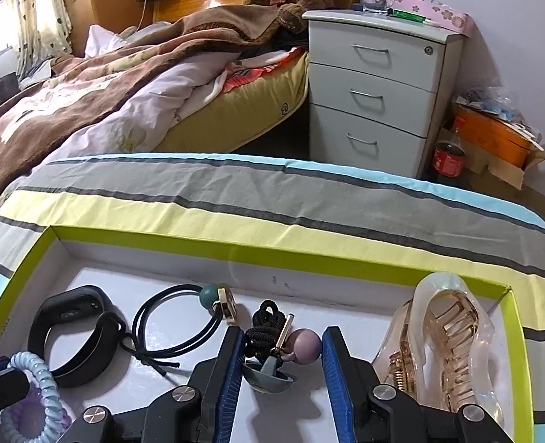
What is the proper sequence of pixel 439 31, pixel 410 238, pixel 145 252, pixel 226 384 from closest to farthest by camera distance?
pixel 226 384, pixel 145 252, pixel 410 238, pixel 439 31

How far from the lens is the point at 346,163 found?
0.971 meters

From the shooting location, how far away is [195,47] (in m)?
0.676

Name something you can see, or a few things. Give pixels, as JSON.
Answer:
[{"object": "beaded tie", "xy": [277, 343]}]

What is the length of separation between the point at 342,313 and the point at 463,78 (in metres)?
1.157

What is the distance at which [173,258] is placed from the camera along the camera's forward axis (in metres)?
0.154

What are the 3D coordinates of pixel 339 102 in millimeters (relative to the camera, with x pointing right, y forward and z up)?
(198, 847, 365)

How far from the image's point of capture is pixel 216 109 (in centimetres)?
71.2

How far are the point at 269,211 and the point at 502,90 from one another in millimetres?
1049

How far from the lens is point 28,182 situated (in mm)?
289

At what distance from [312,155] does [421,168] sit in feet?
1.245

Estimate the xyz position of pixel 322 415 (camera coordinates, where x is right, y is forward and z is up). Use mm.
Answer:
(21, 107, -82)

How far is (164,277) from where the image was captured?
164mm

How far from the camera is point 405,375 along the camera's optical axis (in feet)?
0.303

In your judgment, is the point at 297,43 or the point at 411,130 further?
the point at 297,43

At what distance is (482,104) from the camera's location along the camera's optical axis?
81.2 cm

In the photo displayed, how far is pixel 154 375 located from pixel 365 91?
848mm

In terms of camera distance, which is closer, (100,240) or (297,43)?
(100,240)
